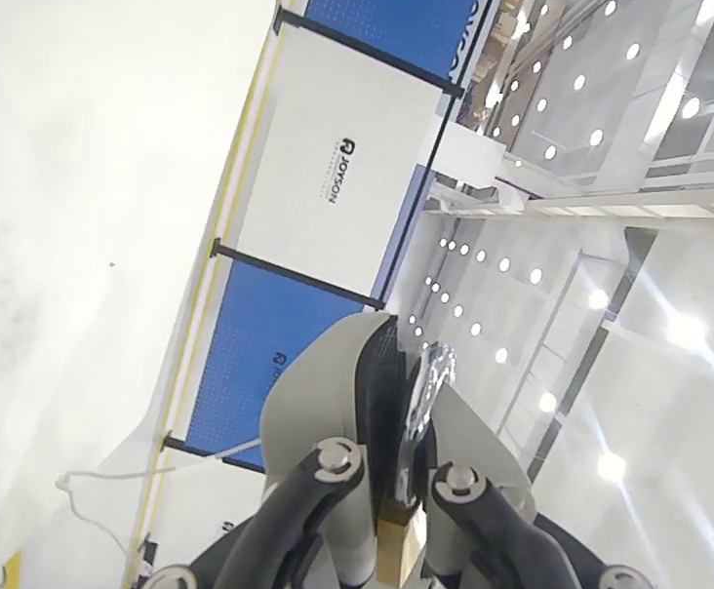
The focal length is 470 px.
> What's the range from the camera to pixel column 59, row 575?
89.0 inches
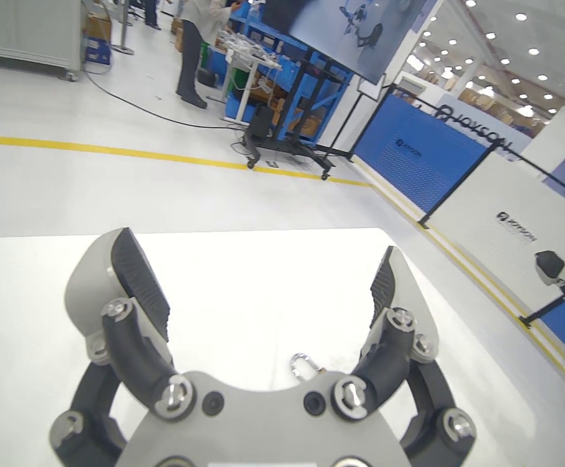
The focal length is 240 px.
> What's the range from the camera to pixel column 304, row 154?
104.9 inches
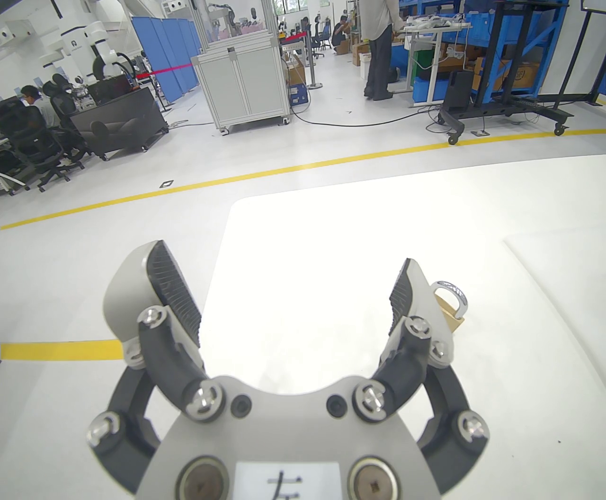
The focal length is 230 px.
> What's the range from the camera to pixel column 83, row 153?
130.8 inches
